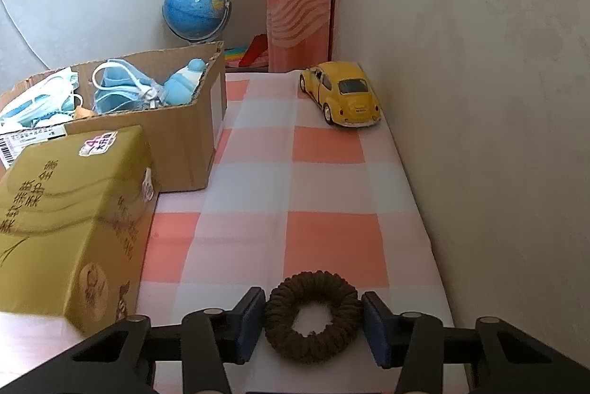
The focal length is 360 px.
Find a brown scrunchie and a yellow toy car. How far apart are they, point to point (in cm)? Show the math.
Brown scrunchie: pixel (312, 316), depth ≈ 15.5 cm
Yellow toy car: pixel (343, 99), depth ≈ 29.0 cm
Gap in the image plane ≈ 14.6 cm
Depth gap = 29.0 - 15.5 = 13.5 cm
Total distance = √(gap in the image plane² + depth gap²) = √(14.6² + 13.5²) = 19.9 cm
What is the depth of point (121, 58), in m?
0.273
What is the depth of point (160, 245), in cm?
19.5
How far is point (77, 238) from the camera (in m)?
0.118
